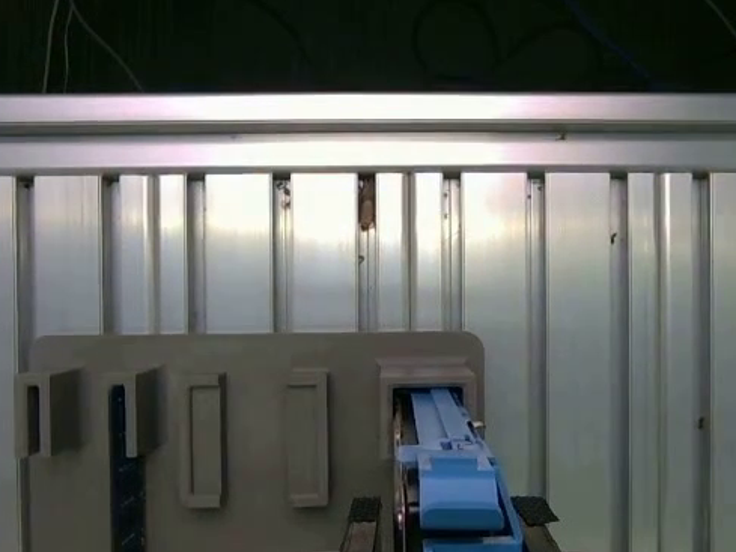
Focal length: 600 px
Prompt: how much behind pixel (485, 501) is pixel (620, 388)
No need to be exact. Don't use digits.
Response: Sixteen centimetres.

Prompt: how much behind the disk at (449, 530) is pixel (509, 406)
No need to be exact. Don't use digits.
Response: Sixteen centimetres.

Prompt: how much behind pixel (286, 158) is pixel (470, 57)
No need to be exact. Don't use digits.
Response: Eighty-one centimetres.

